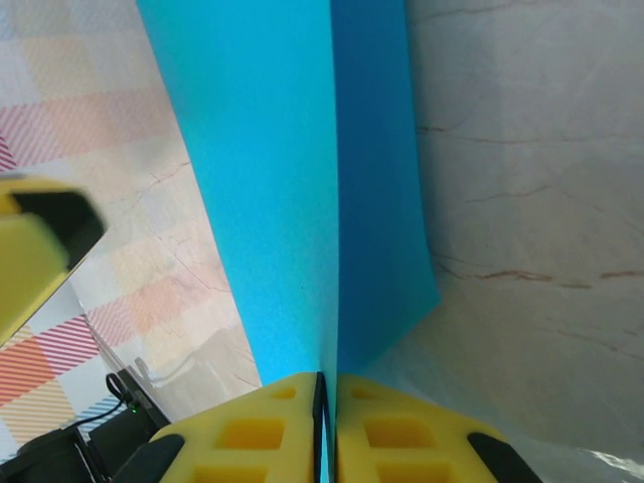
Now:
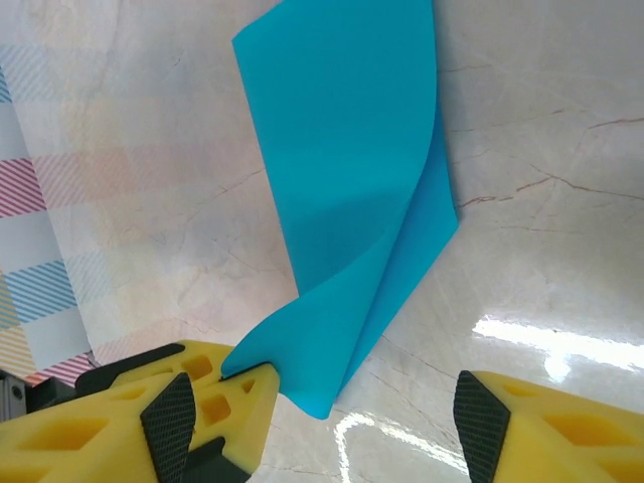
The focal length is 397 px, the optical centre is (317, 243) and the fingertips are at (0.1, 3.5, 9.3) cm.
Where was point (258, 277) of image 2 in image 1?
[208, 293]
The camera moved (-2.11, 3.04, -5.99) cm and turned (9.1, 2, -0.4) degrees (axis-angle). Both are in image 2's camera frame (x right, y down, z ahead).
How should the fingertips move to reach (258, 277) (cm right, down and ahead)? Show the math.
Match in image 1: (208, 293)
Lens distortion: small
With the camera's turn undone = (208, 293) rotated by (-9.1, -2, 0.4) degrees = (188, 359)
Shift in y = 359 - 277 = 82 px
Pixels from centre = 359 - 243 = 116 px
Depth = (focal length × move down - pixels from centre × move ahead) / shift = (397 × 3.04 - 116 × (-5.99)) / 82 = (1206.88 - (-694.84)) / 82 = 1901.72 / 82 = 23.2 cm
Right of the camera = (x - centre x) × depth / focal length = (258 - 317) × 23.2 / 397 = -3.4 cm
Down from the camera = (y - centre y) × depth / focal length = (277 - 243) × 23.2 / 397 = 2.0 cm
From the fingertips = (right, down, depth) - fingertips = (-3.4, 2.0, 23.2) - (0.1, 3.5, 9.3) = (-3.5, -1.5, 13.9) cm
Between the fingers? no
